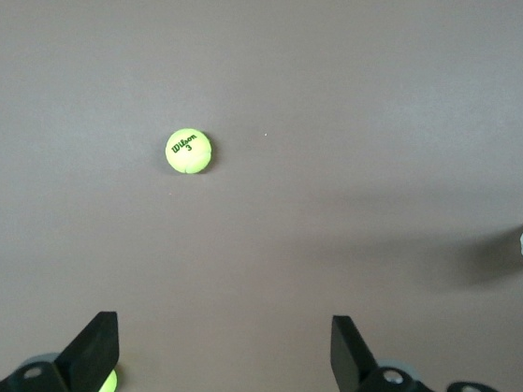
Before approaching the ball at pixel (189, 151), the arm must first move eight centimetres to the left and ten centimetres up.
Projected onto the approach axis, the distance from the fingertips to the ball at pixel (189, 151) comes to thirty-seven centimetres.
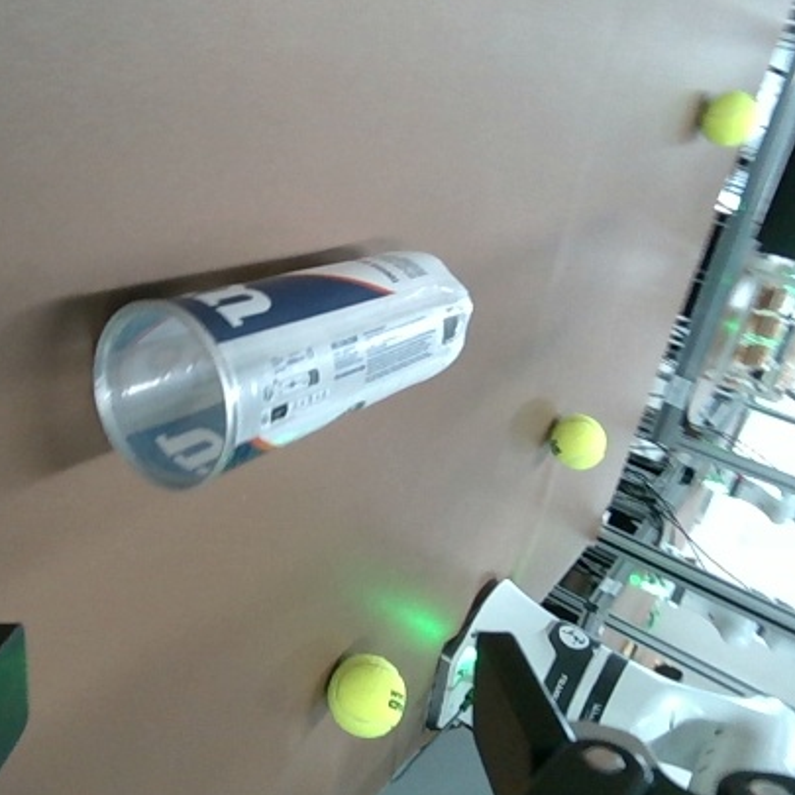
Before approaching the can at pixel (275, 368), the arm must first move zero centimetres to the right and six centimetres up.
Projected onto the approach axis, the distance from the fingertips to the can at pixel (275, 368) comes to fourteen centimetres.
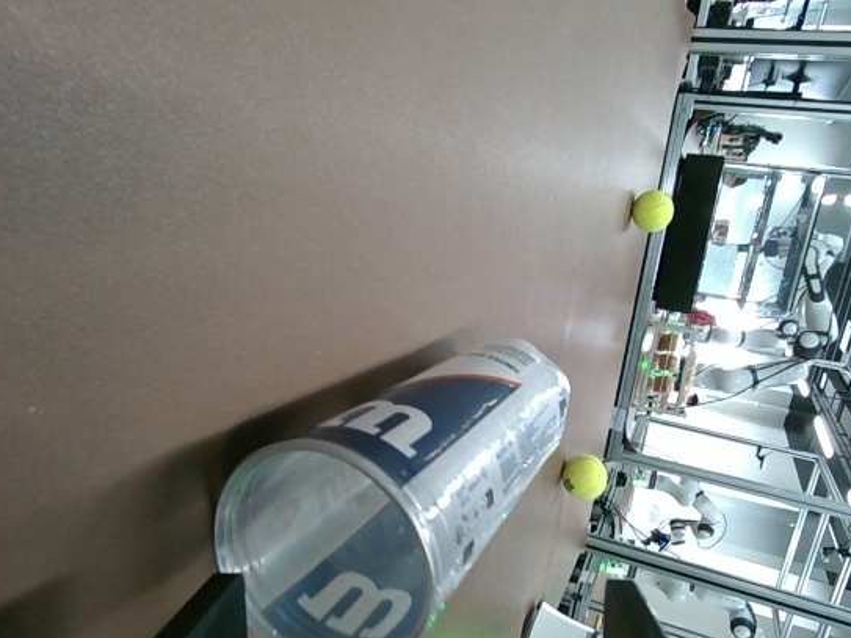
Before approaching the can at pixel (403, 502), the arm must first move one centimetre to the left and three centimetres up.
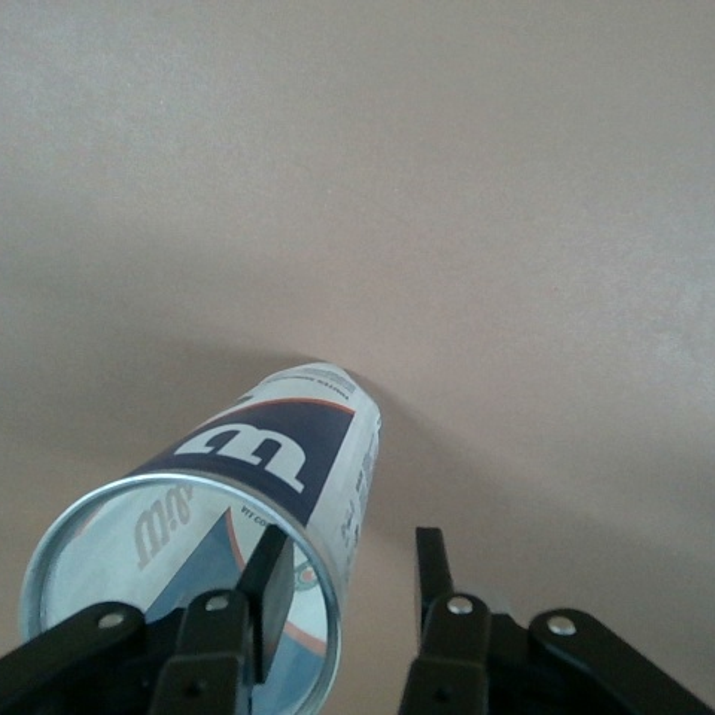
Before approaching the tennis can at pixel (265, 464), the arm must first move two centimetres to the left and four centimetres up.
